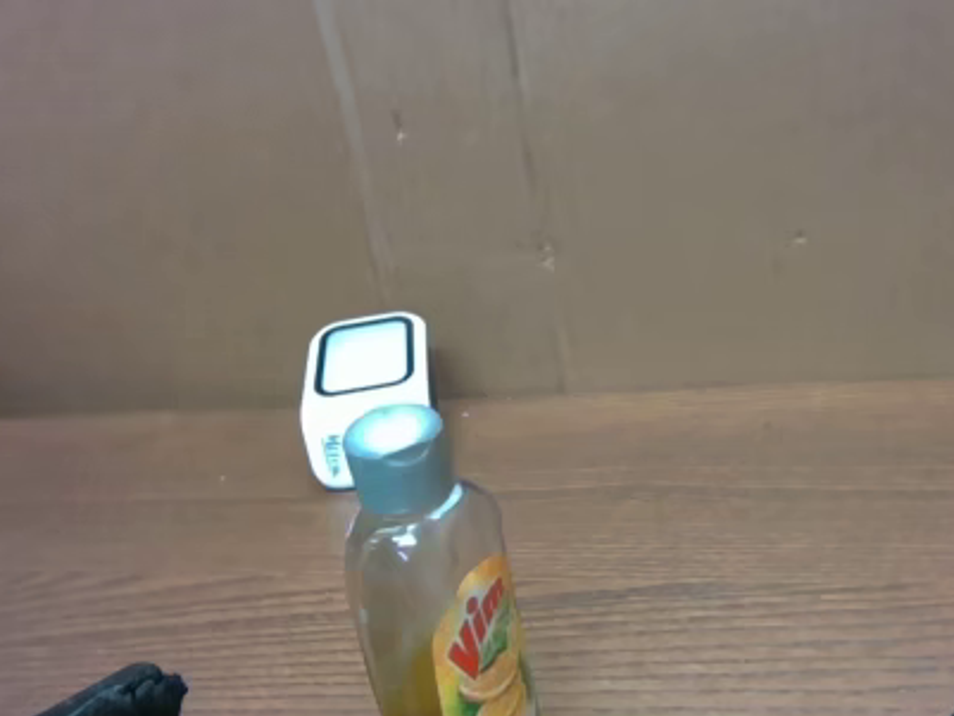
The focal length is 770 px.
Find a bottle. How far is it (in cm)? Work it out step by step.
Pixel: (427, 557)
Edges: (363, 643), (516, 608)
Span in pixels = √((516 - 363)² + (643 - 608)²) = 157 px
Physical span ≈ 5.1 cm
Distance from the camera = focal length × physical span / span in pixels = 770 × 5.1 / 157 = 25.0 cm
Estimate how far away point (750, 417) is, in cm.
57.1
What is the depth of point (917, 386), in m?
0.58
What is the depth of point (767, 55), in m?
0.52
